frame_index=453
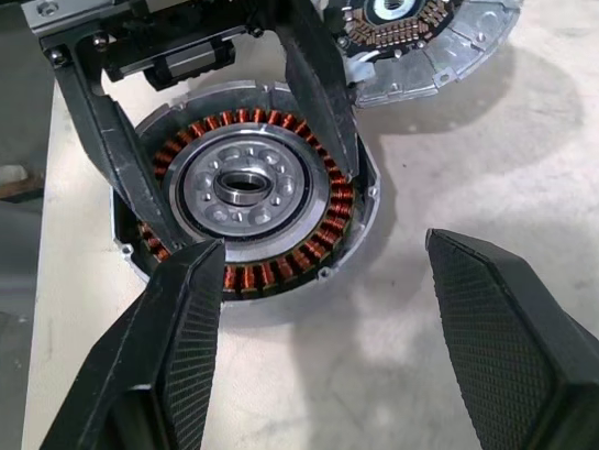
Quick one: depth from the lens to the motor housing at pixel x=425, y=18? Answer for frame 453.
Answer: About 15.3 cm
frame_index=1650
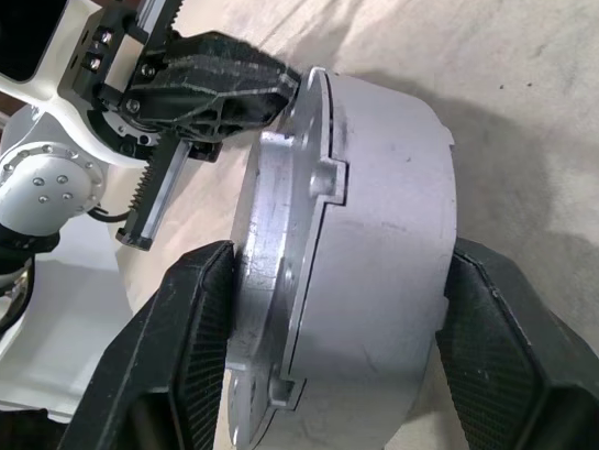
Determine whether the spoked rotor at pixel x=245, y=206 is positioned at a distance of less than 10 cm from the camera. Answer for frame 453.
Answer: No
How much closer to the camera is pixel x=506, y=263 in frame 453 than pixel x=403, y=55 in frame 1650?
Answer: 10.7 cm
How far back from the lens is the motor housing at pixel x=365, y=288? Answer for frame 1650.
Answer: About 7.6 cm
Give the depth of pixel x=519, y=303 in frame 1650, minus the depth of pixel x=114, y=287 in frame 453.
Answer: -10.5 cm
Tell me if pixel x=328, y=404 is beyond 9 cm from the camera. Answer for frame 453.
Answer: Yes
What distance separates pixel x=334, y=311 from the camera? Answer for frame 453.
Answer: About 16.3 cm
